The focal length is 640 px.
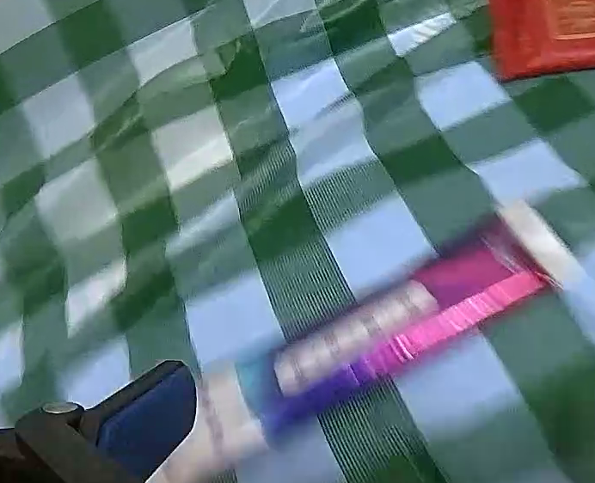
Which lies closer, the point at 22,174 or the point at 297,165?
the point at 297,165

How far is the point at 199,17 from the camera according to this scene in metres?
0.287

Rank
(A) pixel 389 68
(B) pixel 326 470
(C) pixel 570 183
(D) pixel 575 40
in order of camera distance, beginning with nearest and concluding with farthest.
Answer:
(B) pixel 326 470 → (C) pixel 570 183 → (D) pixel 575 40 → (A) pixel 389 68

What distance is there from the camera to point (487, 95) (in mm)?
249

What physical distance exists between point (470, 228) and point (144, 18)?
180 mm

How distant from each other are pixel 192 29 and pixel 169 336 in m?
0.142

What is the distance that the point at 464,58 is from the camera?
0.266m

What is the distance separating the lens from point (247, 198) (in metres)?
0.260

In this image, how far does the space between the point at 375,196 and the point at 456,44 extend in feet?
0.287

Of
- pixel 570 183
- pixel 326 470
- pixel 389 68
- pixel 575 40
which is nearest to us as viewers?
pixel 326 470

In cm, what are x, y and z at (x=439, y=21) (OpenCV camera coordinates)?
(6.3, -10.0, 27.7)

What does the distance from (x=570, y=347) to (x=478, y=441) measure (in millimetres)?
39

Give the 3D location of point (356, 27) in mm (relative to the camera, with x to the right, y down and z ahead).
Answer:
(25, -97, 282)

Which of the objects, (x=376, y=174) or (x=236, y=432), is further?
(x=376, y=174)

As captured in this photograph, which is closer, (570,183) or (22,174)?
(570,183)

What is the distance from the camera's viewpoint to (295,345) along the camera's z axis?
0.689 feet

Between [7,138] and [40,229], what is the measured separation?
0.160ft

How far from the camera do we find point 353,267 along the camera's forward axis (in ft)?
0.730

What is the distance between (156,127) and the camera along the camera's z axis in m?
0.284

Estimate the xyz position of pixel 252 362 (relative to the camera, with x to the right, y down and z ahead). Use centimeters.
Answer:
(-1.6, 4.0, 21.4)

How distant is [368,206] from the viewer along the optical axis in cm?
23.6

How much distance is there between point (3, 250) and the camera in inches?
10.99

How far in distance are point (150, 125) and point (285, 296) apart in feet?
0.366
